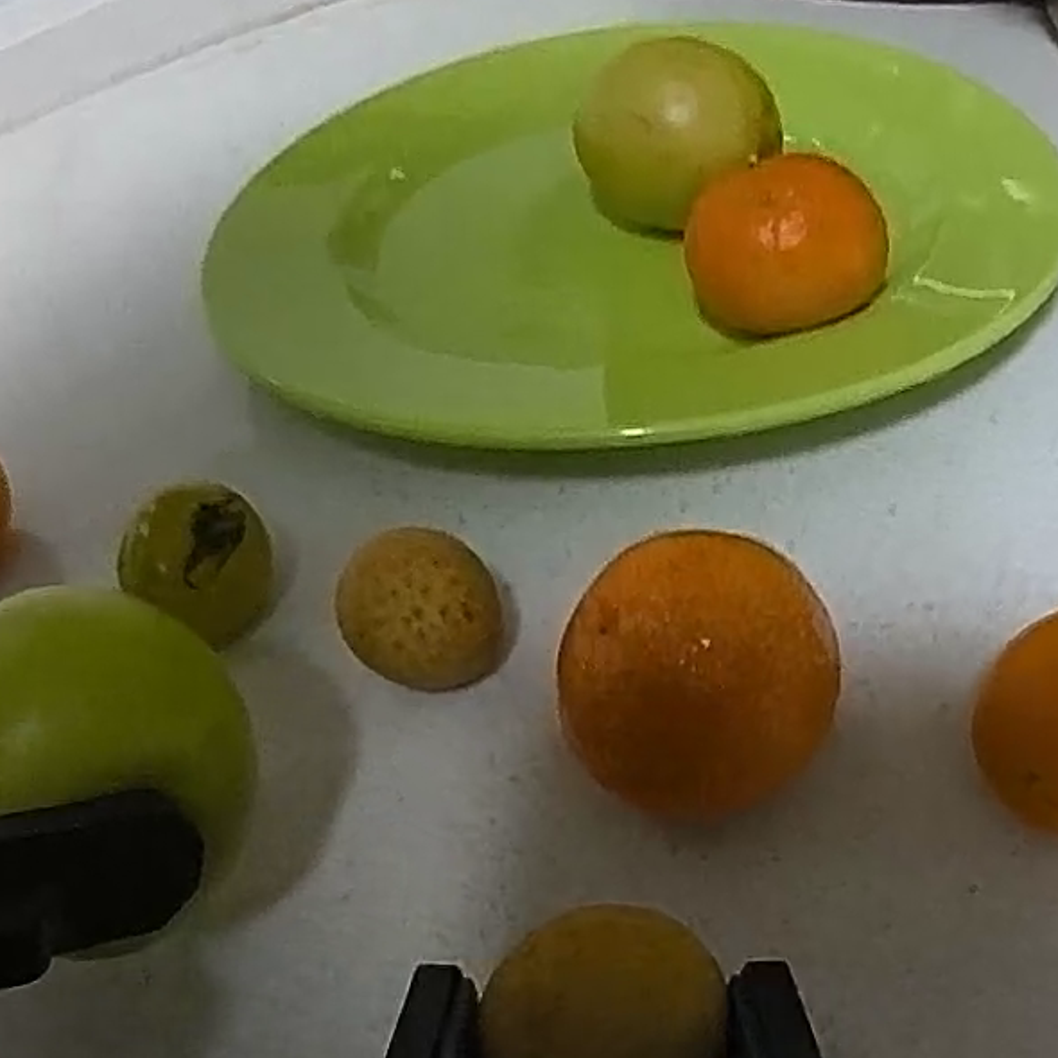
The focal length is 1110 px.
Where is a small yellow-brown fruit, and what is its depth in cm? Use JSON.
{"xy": [601, 1024], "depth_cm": 10.4}
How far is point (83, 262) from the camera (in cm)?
31.1
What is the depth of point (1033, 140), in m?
0.246
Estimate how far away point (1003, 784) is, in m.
0.148
